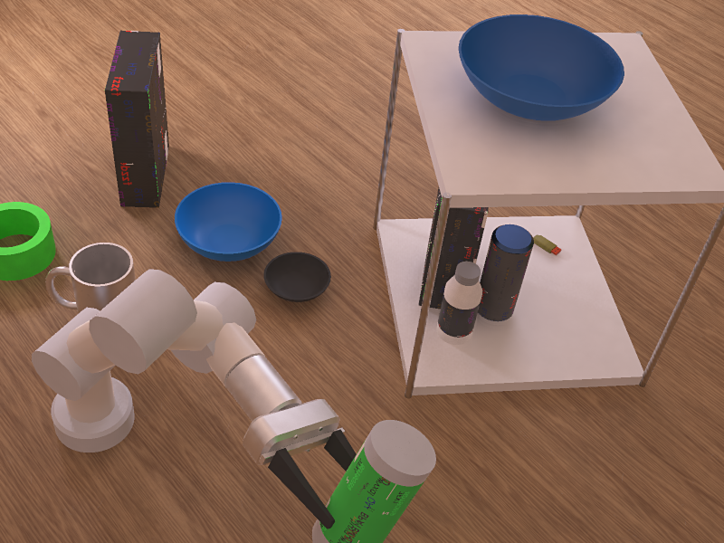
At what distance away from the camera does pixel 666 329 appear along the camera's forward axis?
3.667ft

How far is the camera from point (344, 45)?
1709mm

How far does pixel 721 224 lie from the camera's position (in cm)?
99.3

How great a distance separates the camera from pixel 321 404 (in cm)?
95.9

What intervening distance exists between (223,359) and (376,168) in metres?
0.583

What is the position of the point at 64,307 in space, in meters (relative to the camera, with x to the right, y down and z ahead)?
(-0.378, 0.045, 1.175)

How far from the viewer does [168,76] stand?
5.228ft

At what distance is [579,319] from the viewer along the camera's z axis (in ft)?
4.088

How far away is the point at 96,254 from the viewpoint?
1.156m

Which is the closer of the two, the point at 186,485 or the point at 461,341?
the point at 186,485

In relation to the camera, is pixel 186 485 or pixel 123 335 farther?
pixel 186 485

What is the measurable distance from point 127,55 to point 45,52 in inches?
16.65

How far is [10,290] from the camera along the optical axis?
4.008ft

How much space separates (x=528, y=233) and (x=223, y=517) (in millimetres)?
501

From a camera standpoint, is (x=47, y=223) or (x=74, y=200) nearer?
(x=47, y=223)

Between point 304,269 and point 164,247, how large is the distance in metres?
0.201

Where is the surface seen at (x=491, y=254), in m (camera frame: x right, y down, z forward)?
(0.163, -0.021, 1.160)
